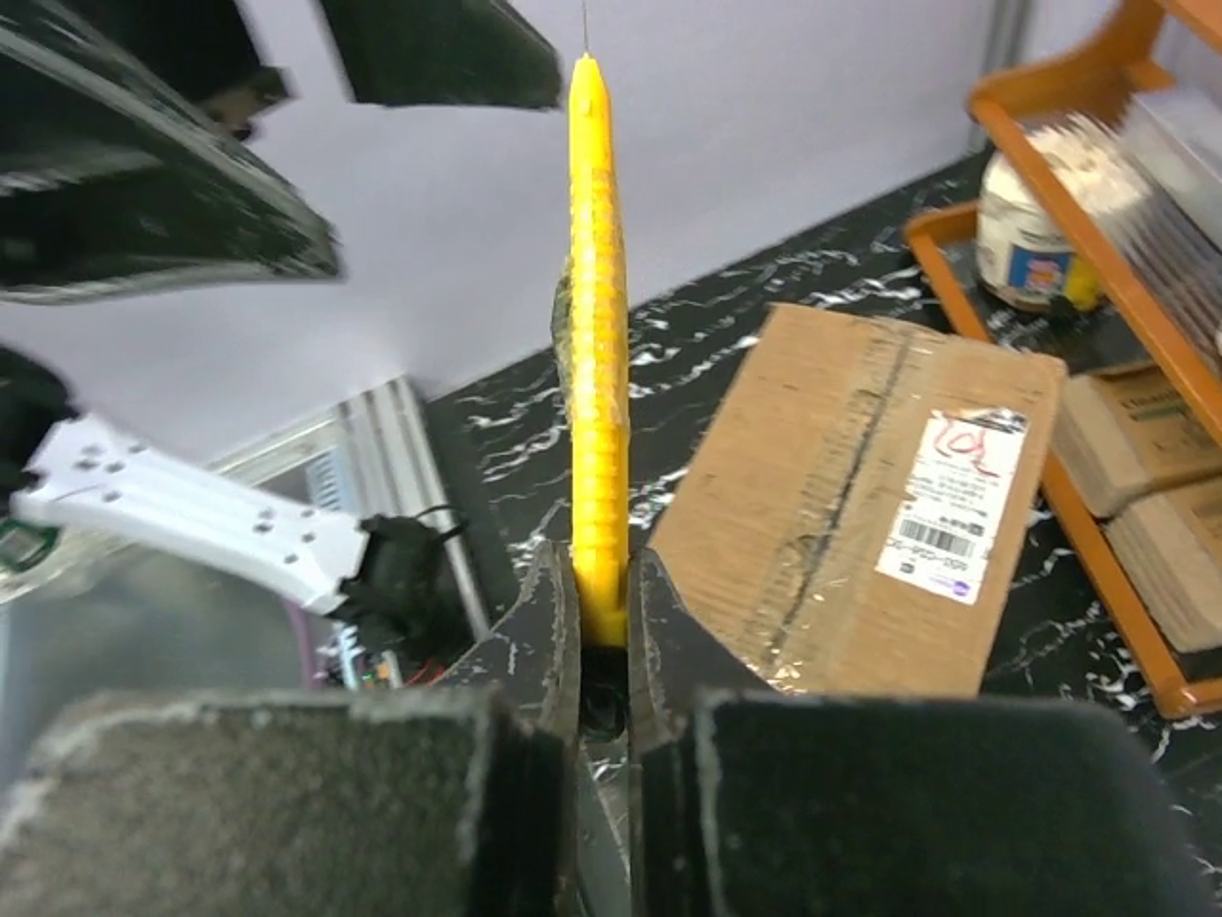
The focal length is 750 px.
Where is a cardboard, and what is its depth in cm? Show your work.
Position in the image: (774, 535)
Endpoints: (692, 464), (1018, 551)
Size in pixels = sqrt((1018 - 692)**2 + (551 - 464)**2) = 337 px
Physical size ~ 18.6 cm
Distance = focal length * physical size / size in pixels = 750 * 18.6 / 337 = 41.4 cm
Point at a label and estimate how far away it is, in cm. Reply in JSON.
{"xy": [948, 520], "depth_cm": 40.8}
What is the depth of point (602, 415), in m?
0.123
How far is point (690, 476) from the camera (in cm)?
46.0
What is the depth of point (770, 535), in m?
0.427
